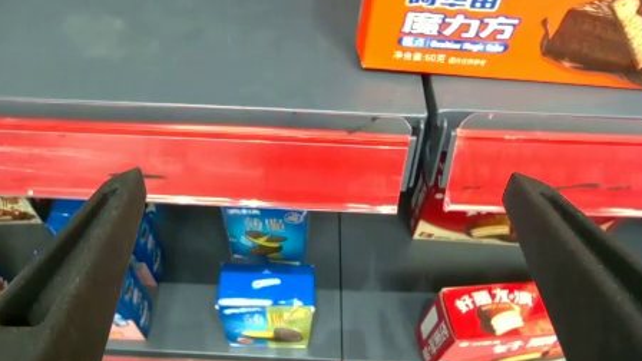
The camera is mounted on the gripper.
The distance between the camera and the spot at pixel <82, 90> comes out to 21.3 centimetres.
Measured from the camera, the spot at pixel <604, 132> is 21.9 centimetres away.
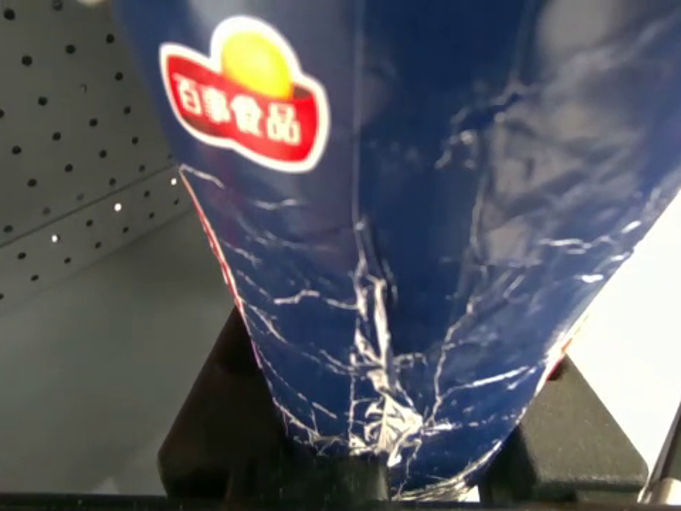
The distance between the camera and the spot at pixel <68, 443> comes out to 27.4 centimetres.
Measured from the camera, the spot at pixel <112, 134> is 31.9 centimetres away.
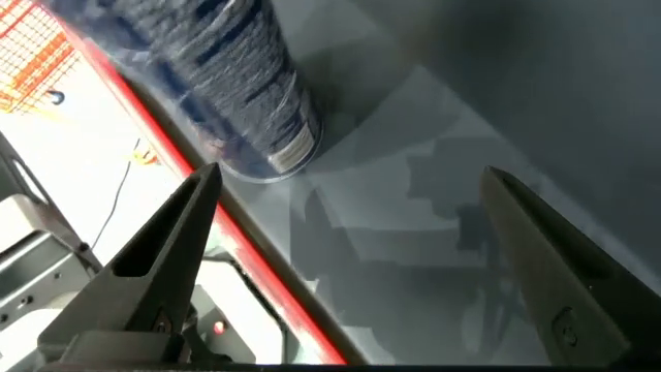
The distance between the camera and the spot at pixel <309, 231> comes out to 20.7 centimetres.
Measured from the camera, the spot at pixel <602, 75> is 20.5 centimetres away.
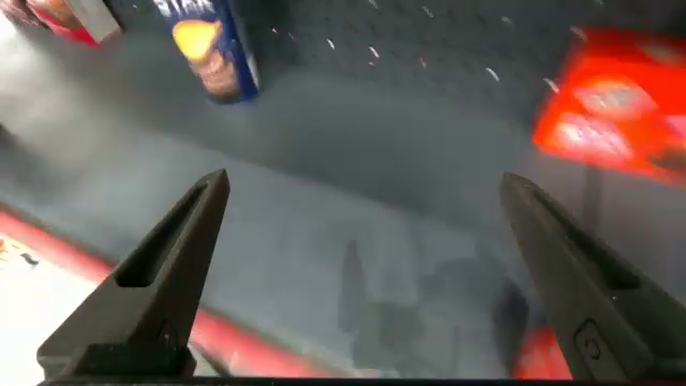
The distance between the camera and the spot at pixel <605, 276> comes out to 8.1 centimetres.
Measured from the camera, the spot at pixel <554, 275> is 9.1 centimetres away.
